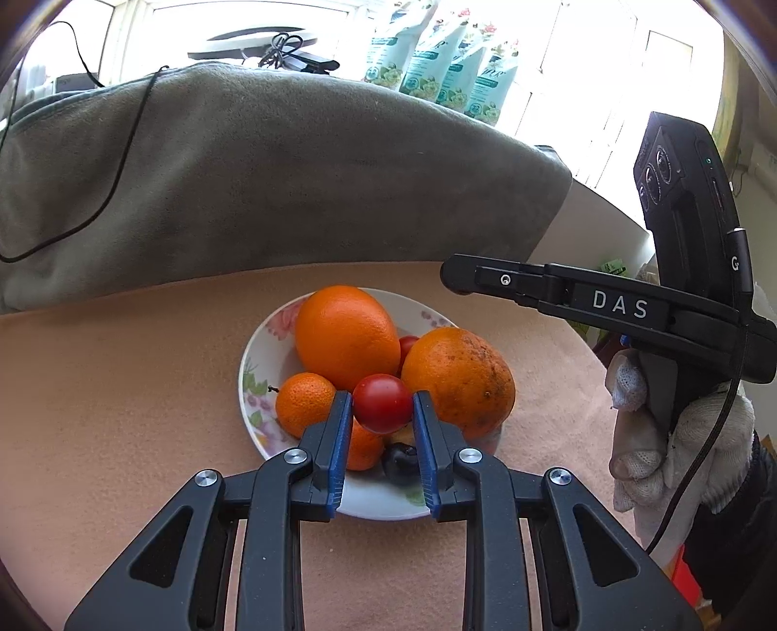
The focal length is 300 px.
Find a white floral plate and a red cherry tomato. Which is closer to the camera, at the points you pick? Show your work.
White floral plate: pixel (271, 360), depth: about 18.6 cm
Red cherry tomato: pixel (381, 397), depth: about 11.2 cm
Comparison: 11.2 < 18.6
Answer: red cherry tomato
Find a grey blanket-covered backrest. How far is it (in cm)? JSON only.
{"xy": [249, 169], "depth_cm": 17.9}
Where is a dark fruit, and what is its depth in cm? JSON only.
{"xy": [400, 458], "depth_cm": 14.7}
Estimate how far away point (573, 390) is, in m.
0.269
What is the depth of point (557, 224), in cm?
41.8
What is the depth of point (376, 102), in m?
0.190
